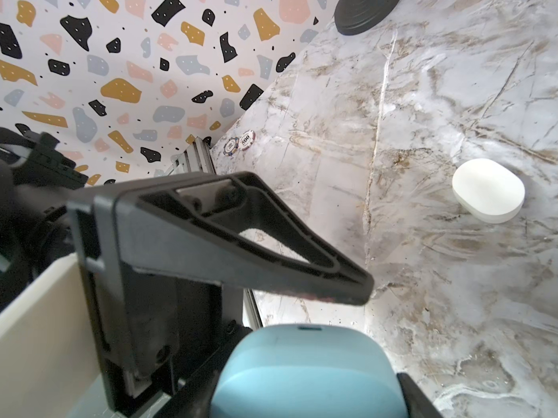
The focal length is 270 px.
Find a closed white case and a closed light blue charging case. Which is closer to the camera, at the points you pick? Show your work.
Closed white case: at (488, 189), depth ≈ 23.0 cm
Closed light blue charging case: at (306, 396), depth ≈ 7.4 cm
Comparison: 7.4 < 23.0
Answer: closed light blue charging case
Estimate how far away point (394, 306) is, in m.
0.263
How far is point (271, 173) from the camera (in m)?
0.429
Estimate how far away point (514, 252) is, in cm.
22.7
